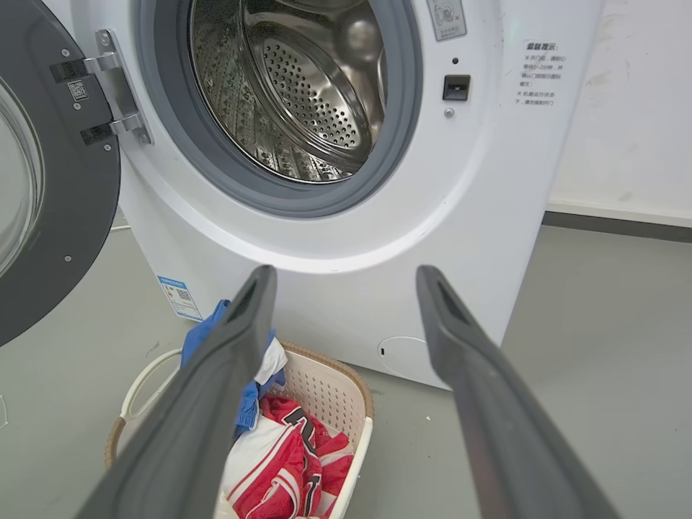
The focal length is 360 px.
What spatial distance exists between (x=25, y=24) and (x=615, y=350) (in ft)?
3.201

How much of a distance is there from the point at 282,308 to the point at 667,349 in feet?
2.314

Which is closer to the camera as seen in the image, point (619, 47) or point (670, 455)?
point (670, 455)

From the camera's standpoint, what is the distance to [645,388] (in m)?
0.590

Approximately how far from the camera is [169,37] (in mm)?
418

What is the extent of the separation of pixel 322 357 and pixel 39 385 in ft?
1.953

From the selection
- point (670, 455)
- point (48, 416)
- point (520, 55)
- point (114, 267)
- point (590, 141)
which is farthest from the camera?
point (114, 267)

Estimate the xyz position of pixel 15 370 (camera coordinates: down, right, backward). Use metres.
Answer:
(0.228, -0.676, -0.691)

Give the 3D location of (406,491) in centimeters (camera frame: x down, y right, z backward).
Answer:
(32.6, 8.5, -49.7)

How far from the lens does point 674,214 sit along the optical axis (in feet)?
2.740

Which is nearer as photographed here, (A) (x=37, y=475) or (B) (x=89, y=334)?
(A) (x=37, y=475)

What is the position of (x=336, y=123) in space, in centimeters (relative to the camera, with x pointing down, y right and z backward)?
(-29.6, -2.1, -77.2)

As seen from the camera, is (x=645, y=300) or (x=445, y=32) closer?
(x=445, y=32)

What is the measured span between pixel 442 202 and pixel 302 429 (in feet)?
1.127

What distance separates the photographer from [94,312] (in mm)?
813

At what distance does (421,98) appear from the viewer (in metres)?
0.342

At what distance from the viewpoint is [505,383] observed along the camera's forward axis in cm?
7.3

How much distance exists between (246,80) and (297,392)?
2.037ft

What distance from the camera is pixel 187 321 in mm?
767

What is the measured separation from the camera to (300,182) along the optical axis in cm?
50.7

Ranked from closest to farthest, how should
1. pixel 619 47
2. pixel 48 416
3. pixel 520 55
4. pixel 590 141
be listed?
pixel 520 55 < pixel 48 416 < pixel 619 47 < pixel 590 141

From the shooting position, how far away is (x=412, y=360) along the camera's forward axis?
560 mm

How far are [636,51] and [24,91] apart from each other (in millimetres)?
1006
